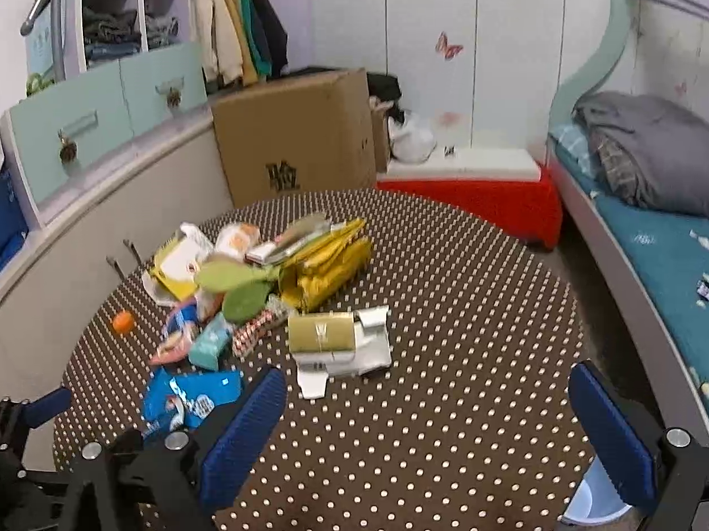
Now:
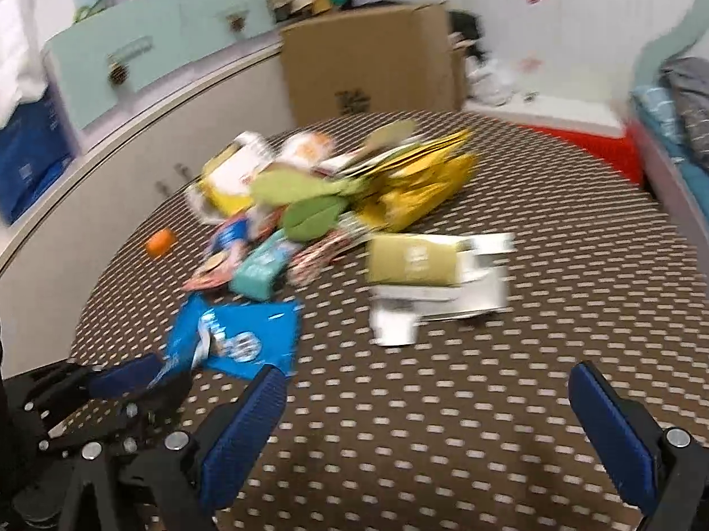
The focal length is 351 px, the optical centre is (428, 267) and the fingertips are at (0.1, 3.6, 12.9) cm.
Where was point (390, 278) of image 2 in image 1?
[305, 348]
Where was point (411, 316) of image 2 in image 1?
[322, 375]
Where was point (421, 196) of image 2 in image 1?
[328, 278]
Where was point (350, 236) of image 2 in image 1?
[276, 314]
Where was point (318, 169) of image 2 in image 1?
[248, 257]
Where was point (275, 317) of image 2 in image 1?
[224, 382]
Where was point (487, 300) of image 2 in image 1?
[377, 359]
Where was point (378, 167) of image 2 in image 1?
[293, 257]
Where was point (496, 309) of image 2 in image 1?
[385, 365]
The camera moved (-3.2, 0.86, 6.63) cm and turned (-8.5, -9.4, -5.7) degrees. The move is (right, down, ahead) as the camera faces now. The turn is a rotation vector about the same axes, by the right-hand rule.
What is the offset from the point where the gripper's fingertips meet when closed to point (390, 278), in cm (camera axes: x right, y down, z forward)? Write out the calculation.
In image 1: (305, 348)
Lens distortion: too large to triangulate
Depth ≈ 18.6 cm
Right of the camera = (x - centre x) · depth / focal length = (390 - 428) · 18.6 / 351 = -2.0 cm
Down from the camera = (y - centre y) · depth / focal length = (278 - 267) · 18.6 / 351 = 0.6 cm
From the fingertips = (right, down, depth) - fingertips = (-2.0, 0.6, 18.6) - (0.1, 3.6, 12.9) = (-2.1, -3.0, 5.7) cm
If I closed now, would that point be between the fingertips? no
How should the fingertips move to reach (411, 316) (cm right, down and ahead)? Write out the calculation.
In image 1: (322, 375)
Lens distortion: too large to triangulate
Depth ≈ 19.9 cm
Right of the camera = (x - centre x) · depth / focal length = (411 - 428) · 19.9 / 351 = -1.0 cm
Down from the camera = (y - centre y) · depth / focal length = (316 - 267) · 19.9 / 351 = 2.8 cm
From the fingertips = (right, down, depth) - fingertips = (-1.0, 2.8, 19.9) - (0.1, 3.6, 12.9) = (-1.1, -0.8, 7.0) cm
If I closed now, would that point be between the fingertips? no
